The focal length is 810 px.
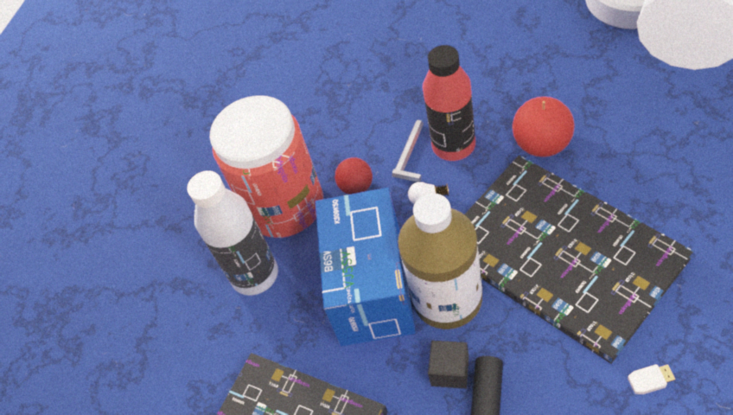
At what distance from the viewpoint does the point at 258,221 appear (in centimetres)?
82.9

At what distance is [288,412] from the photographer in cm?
72.4

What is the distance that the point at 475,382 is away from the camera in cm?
70.7

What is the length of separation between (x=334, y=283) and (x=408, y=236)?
84 mm

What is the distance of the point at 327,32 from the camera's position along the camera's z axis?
101.8 cm

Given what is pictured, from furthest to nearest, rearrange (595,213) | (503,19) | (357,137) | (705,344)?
(503,19) → (357,137) → (595,213) → (705,344)

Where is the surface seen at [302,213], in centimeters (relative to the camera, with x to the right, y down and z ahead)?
(-6.5, 0.6, 82.7)

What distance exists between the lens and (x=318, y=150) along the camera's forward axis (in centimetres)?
91.2

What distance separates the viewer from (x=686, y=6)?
628 millimetres

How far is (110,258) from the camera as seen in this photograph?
874mm

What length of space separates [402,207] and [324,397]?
0.22 metres

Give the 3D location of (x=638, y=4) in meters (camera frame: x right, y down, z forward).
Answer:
(0.306, -0.228, 0.909)

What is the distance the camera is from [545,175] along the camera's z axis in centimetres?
82.5

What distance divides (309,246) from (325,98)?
0.21 meters

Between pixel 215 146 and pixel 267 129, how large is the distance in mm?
51

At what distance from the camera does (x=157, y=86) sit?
1.01 metres

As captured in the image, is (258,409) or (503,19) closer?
(258,409)

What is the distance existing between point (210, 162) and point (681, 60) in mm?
515

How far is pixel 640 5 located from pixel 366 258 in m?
0.45

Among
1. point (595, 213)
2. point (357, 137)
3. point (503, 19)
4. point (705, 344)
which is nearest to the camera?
point (705, 344)

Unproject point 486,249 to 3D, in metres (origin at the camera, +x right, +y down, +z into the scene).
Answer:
(0.117, 0.041, 0.789)

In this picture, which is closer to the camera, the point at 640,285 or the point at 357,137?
the point at 640,285
